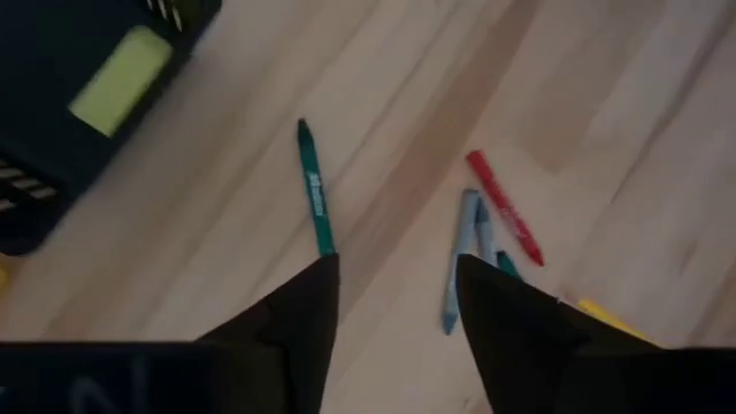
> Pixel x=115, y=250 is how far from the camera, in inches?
approximately 6.7 in
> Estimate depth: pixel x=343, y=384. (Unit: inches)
approximately 8.2 in
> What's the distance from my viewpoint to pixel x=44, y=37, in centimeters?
approximately 15.4 cm
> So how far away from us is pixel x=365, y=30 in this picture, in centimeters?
approximately 19.4 cm
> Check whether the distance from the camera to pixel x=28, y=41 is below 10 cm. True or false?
false
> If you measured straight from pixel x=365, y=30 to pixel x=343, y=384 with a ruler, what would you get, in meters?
approximately 0.193 m
